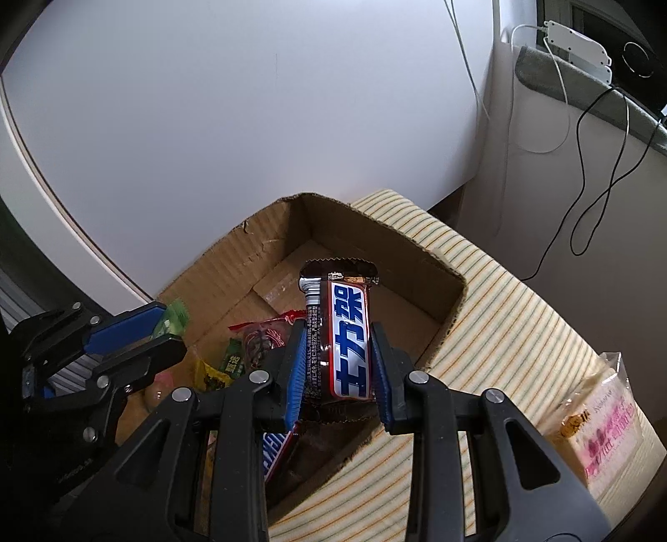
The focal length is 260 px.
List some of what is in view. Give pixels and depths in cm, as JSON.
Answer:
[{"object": "chocolate bar", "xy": [348, 334], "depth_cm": 10.8}]

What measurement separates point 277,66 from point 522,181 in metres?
0.50

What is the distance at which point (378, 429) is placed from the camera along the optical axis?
103mm

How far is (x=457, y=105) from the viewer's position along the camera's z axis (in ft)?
1.06

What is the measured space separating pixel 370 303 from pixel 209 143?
18.8 cm

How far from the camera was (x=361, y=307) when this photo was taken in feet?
0.38

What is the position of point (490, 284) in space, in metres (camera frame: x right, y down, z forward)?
(0.142, 0.019, 0.204)

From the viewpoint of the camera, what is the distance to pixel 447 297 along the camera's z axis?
0.16 m

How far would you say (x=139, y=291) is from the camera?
20.0 cm

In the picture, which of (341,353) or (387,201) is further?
(387,201)

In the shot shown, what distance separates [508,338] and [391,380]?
6.19 inches

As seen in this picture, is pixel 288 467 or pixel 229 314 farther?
pixel 229 314

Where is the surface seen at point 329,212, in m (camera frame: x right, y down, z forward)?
(-0.005, -0.043, 0.215)

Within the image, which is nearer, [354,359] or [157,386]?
[354,359]

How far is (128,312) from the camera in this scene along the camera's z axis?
11.0 centimetres

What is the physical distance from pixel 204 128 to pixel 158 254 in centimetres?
12.0

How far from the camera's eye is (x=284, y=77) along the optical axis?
0.566 feet

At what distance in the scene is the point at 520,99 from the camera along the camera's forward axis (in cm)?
29.9
